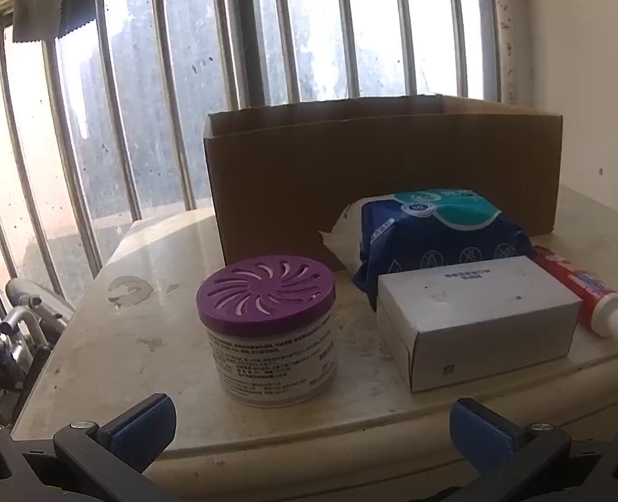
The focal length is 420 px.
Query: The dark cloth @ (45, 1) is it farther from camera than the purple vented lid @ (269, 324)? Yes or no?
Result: yes
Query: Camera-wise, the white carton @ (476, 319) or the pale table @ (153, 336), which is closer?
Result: the white carton
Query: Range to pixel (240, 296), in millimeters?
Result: 182 mm
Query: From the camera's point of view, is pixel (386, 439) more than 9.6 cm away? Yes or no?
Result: yes
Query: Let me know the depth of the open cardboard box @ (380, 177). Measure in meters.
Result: 0.271 m
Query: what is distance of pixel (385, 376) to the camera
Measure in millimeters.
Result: 195 mm
